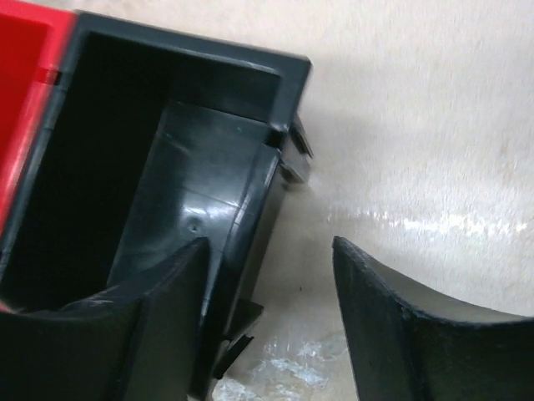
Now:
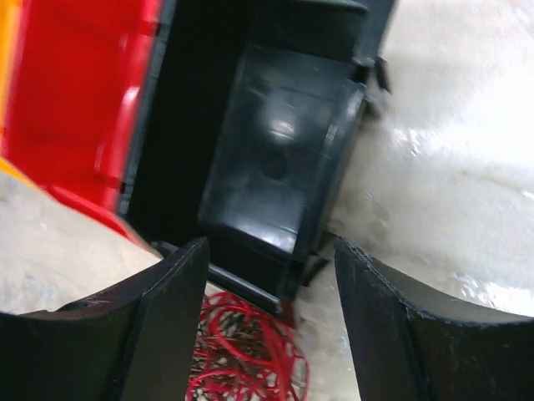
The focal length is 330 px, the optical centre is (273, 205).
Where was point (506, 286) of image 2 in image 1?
out of view
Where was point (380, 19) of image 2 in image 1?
moved
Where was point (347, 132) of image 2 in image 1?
moved
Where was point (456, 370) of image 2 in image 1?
on the gripper
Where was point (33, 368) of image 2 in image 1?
on the gripper
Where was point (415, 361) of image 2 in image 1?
on the gripper
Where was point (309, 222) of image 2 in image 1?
moved
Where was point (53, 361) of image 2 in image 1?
on the gripper
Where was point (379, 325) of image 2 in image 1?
on the gripper
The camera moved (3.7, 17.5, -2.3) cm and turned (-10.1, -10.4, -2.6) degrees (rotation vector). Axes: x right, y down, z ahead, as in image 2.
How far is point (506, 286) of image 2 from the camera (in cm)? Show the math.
In image 1: out of view, so can't triangulate
Estimated depth ≈ 18.6 cm
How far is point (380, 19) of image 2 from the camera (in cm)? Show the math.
In image 1: it moved, so can't triangulate
Estimated depth ≈ 13.3 cm
